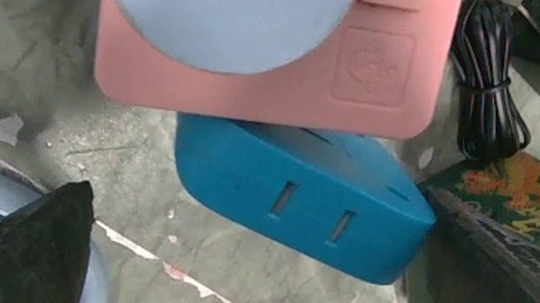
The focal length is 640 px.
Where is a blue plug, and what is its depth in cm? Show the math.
Pixel: (312, 186)
Opposite edges: (178, 123), (424, 236)
Span in pixels = √((424 - 178)² + (236 - 123)²) = 271 px
True span ≈ 5.1 cm
Distance from the camera = focal length × true span / span in pixels = 640 × 5.1 / 271 = 12.0 cm
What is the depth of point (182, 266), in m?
0.205
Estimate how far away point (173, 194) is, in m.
0.194
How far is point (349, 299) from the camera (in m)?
0.244
